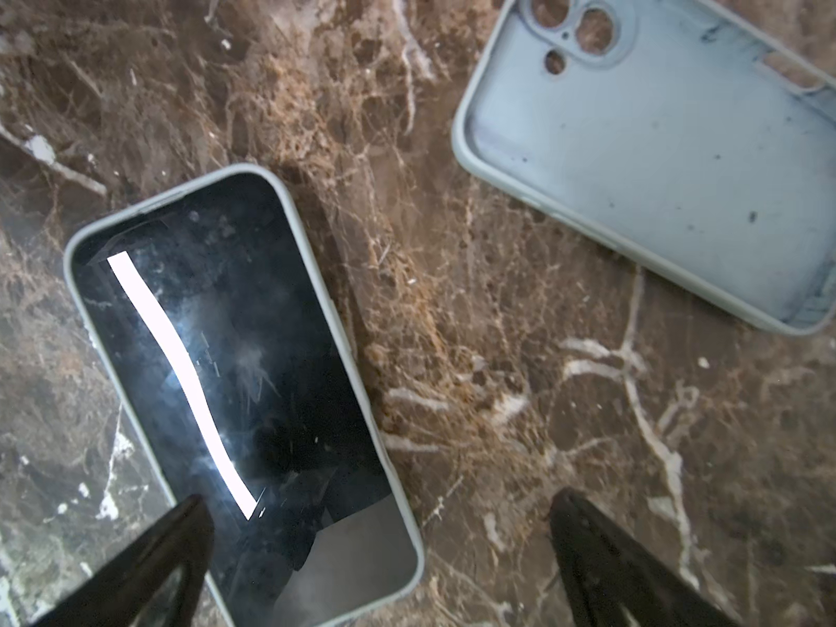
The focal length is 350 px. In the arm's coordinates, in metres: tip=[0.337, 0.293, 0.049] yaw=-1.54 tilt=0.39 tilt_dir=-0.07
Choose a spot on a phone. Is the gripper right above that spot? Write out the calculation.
Phone: at (195, 279)
Spot straight below the gripper: (374, 459)
Error right in the picture ≈ -0.058 m
Error up in the picture ≈ 0.059 m
Picture right, in the arm's axes = (cos(yaw), sin(yaw)) = (cos(-1.54), sin(-1.54)) = (0.031, -1.000)
Picture up, in the arm's axes = (-sin(yaw), cos(yaw)) = (1.000, 0.031)
Move = error right × picture right + error up × picture up = -0.058 × (0.031, -1.000) + 0.059 × (1.000, 0.031) = (0.057, 0.060) m
Goal = tip + move = (0.337, 0.293) + (0.057, 0.060) = (0.394, 0.353) m
Length of the move = √(0.057² + 0.060²) = 0.083 m
Lined up (within 0.02 m)? 0.083 ≥ 0.02, so no
